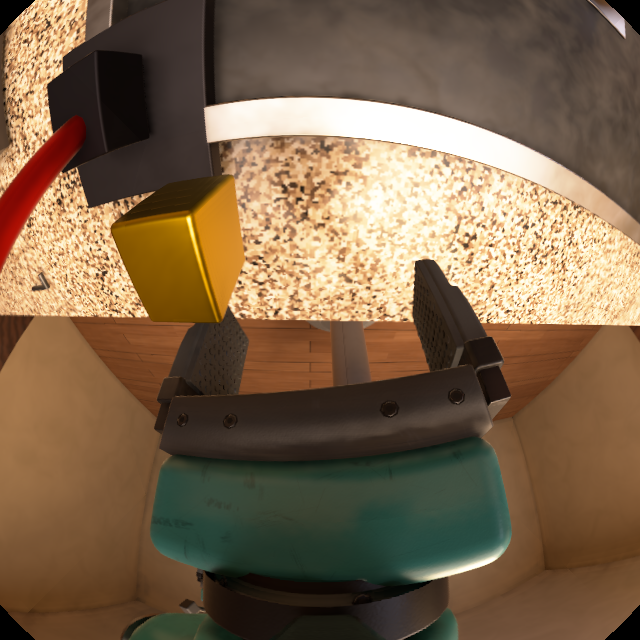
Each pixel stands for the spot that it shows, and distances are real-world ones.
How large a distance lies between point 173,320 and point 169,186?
5.0 centimetres

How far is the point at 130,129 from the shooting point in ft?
0.329

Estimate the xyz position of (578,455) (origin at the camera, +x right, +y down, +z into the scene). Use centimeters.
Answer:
(334.8, 175.5, 178.1)

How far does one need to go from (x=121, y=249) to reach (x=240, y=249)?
0.049 metres

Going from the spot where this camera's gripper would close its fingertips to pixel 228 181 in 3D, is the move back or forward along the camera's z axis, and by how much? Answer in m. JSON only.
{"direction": "back", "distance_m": 0.055}

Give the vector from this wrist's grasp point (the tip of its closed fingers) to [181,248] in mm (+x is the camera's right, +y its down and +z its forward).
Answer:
(-38, -11, -71)

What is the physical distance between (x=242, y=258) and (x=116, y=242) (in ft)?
0.175

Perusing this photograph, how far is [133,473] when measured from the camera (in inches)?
89.10

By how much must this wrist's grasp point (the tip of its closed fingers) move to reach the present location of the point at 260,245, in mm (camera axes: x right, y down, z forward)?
(-56, -62, 98)

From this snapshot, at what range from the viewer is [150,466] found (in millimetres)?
2670

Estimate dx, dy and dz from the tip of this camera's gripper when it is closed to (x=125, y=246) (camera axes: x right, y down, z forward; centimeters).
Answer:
(-5.7, -1.3, -7.3)

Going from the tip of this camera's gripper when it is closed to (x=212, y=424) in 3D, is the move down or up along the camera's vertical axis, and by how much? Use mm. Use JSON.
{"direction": "down", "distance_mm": 38}

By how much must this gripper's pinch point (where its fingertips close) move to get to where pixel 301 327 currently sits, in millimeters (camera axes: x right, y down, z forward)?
(-122, 57, 1556)

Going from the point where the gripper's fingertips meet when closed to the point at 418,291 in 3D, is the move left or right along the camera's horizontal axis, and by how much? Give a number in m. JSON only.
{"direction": "right", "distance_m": 0.046}

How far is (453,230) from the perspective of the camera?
21.5 cm

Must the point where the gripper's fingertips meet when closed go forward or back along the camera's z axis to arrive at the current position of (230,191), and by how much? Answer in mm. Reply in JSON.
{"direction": "back", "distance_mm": 52}

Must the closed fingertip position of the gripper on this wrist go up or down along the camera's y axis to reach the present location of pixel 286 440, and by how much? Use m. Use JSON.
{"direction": "down", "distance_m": 0.038}

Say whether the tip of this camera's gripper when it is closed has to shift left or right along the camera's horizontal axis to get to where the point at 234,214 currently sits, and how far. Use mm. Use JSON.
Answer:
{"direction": "left", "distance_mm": 32}

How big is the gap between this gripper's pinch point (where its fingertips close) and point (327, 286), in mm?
137

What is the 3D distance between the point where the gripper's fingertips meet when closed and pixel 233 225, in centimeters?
6.1
